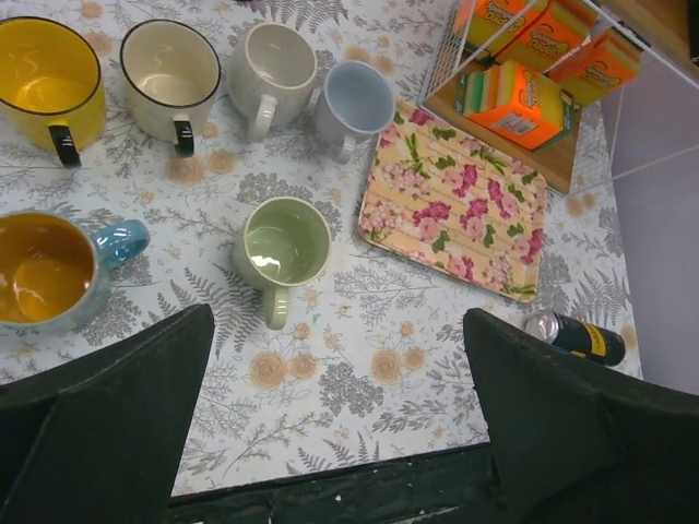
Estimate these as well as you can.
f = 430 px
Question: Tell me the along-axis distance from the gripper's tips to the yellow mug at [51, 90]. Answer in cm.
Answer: 31.8 cm.

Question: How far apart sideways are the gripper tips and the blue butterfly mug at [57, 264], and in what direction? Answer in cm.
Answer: Left: 26.0 cm.

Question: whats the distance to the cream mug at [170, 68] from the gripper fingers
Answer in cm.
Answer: 40.5 cm.

